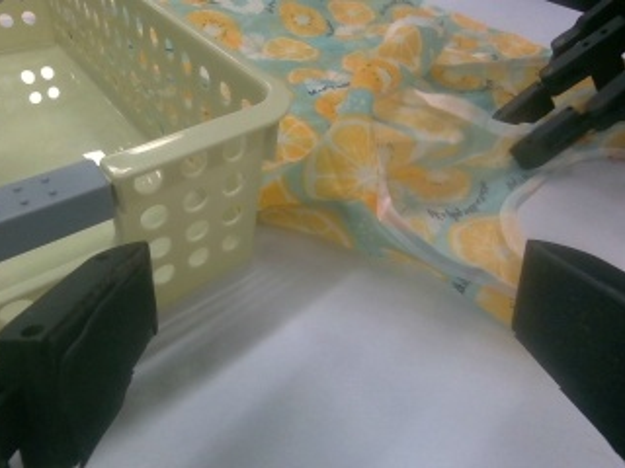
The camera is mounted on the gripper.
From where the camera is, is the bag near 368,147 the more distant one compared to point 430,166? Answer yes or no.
no
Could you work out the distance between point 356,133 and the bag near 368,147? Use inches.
about 0.3 inches
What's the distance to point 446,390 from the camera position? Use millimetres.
about 167 millimetres
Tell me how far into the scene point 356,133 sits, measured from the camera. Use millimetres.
about 185 millimetres
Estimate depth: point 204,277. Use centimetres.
about 17.3 centimetres
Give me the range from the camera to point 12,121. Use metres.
about 0.242 metres
